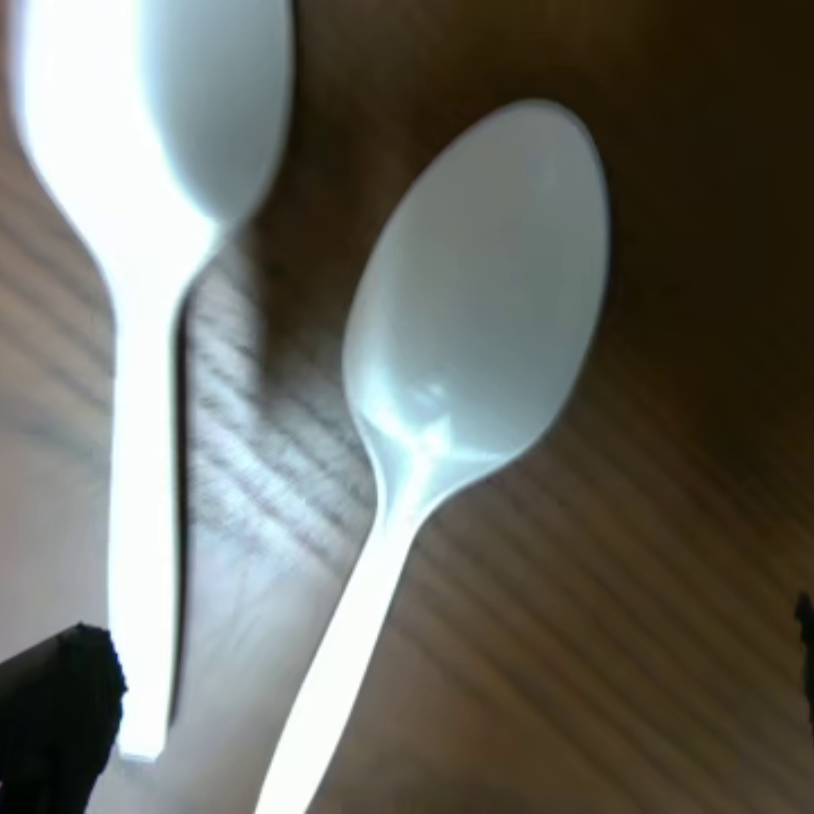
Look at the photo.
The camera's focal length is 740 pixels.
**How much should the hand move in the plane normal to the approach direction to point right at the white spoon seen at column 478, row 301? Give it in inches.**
right 0.2 inches, up 1.4 inches

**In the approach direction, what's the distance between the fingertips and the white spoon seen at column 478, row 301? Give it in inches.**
around 1.6 inches

